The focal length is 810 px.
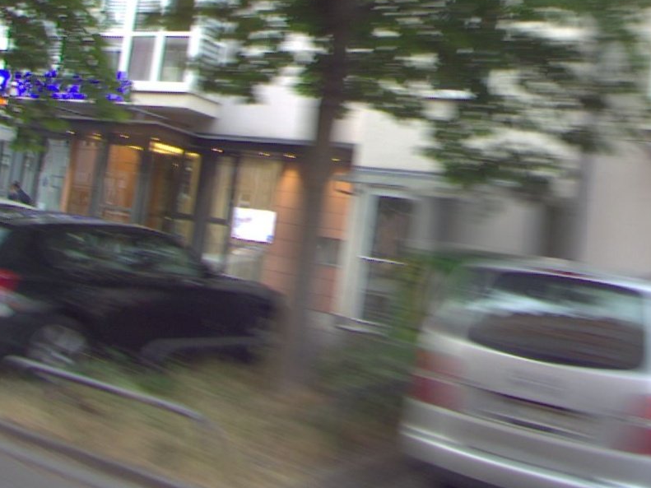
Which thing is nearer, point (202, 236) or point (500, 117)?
point (500, 117)

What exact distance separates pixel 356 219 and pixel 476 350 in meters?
9.29

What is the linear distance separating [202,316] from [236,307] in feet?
1.74

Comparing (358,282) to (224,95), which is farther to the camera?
(358,282)

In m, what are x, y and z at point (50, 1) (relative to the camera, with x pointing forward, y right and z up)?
(11.04, -3.43, 2.97)

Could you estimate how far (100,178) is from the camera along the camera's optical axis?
1760 cm

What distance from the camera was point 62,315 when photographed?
294 inches

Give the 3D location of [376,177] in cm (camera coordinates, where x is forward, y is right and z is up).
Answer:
(1367, 88, 108)

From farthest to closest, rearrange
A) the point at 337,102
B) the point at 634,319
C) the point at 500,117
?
the point at 500,117 → the point at 337,102 → the point at 634,319

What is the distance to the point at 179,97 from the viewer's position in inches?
647

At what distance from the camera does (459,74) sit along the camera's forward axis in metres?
7.82

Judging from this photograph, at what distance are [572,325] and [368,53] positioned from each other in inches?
189

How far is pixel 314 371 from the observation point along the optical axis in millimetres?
7099

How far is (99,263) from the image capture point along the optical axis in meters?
8.06

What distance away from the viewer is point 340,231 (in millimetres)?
14727

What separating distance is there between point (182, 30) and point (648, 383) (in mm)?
6300

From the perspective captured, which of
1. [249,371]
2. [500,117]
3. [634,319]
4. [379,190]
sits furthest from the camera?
[379,190]

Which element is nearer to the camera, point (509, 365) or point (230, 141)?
point (509, 365)

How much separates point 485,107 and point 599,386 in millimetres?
4259

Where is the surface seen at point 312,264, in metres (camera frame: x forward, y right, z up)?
(7.01, -0.09, -0.17)

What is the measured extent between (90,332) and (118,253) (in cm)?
85

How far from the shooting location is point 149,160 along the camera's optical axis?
660 inches

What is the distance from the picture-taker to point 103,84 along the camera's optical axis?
11.8 metres
